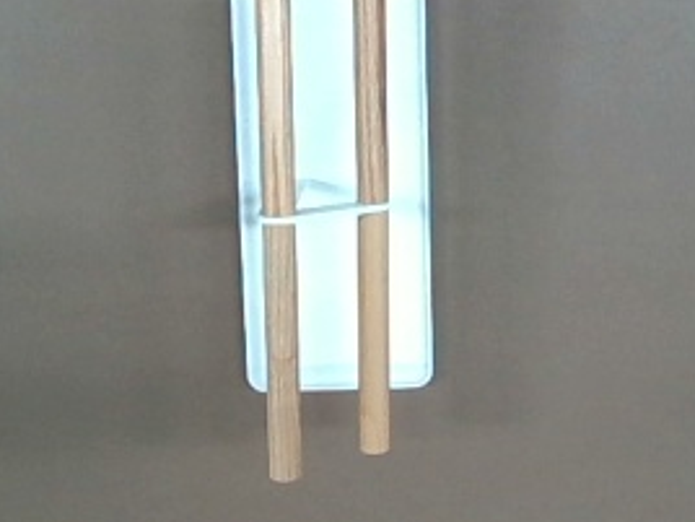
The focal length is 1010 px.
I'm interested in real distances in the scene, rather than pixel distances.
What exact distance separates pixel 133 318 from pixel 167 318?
19 millimetres

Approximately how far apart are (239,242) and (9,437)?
177mm

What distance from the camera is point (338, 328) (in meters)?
0.541

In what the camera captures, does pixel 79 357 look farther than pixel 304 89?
Yes

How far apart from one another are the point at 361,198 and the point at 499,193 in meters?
0.122

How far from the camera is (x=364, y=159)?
1.528 feet

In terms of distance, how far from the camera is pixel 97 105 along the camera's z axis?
0.562 m

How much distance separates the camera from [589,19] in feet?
1.791

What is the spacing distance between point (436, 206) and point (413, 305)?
0.187ft

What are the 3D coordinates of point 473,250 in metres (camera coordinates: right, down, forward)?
(0.072, -0.006, 0.572)

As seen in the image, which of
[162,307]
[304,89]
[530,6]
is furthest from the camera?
[162,307]

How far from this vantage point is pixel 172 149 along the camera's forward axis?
565 mm

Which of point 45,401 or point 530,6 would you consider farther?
point 45,401

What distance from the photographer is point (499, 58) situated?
551mm

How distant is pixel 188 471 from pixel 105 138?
19.8 centimetres

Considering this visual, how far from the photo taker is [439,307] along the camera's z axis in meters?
0.579

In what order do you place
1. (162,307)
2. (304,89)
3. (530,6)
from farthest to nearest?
(162,307) > (530,6) > (304,89)

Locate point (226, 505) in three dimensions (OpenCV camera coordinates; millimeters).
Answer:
(-70, 142, 605)

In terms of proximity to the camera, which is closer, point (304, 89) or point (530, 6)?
point (304, 89)

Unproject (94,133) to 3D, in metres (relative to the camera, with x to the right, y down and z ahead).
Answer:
(-0.140, -0.071, 0.565)

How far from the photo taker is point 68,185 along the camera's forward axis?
0.571 metres

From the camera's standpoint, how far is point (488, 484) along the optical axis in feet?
1.964

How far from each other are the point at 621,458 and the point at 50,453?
0.334 metres
